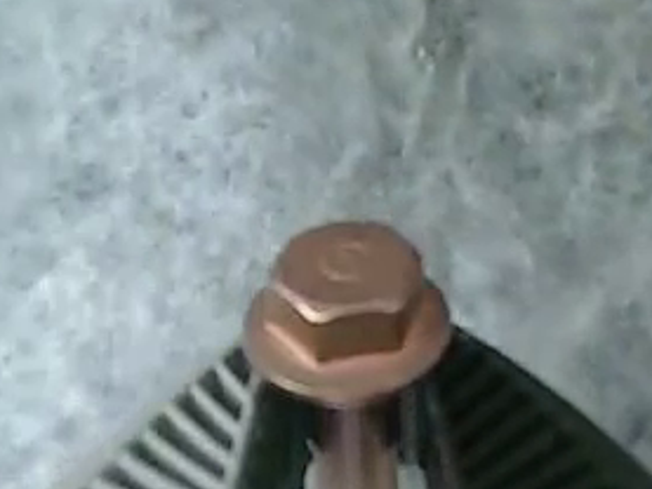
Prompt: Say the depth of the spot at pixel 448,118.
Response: About 13.2cm

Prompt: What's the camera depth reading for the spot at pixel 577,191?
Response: About 13.3cm

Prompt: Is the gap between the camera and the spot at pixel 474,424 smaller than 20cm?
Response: Yes

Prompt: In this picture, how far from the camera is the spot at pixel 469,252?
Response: About 13.7cm

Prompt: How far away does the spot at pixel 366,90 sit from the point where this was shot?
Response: About 13.2cm

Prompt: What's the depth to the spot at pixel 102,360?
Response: About 14.9cm

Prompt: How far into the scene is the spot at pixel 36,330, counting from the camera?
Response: About 14.9cm

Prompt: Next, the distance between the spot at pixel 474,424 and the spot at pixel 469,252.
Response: About 3.5cm

